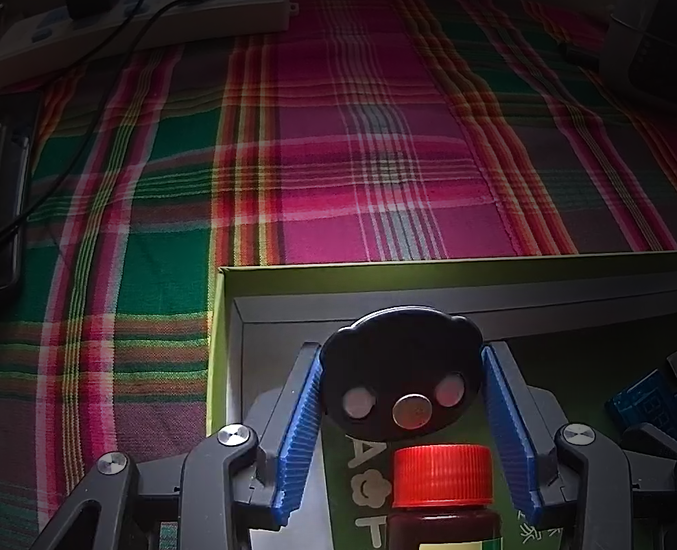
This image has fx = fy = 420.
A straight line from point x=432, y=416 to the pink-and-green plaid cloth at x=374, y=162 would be 12 centimeters long.
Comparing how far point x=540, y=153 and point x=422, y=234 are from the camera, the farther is point x=540, y=153.
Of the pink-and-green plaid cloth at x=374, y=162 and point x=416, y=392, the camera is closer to point x=416, y=392.
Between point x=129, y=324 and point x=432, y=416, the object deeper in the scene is point x=129, y=324.
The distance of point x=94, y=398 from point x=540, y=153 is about 24 centimeters.
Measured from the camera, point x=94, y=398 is 13 centimeters away.
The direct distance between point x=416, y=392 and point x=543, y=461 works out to 5 centimeters.
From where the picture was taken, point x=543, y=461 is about 7 centimeters away.
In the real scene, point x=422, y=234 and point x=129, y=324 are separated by 12 centimeters, point to point.
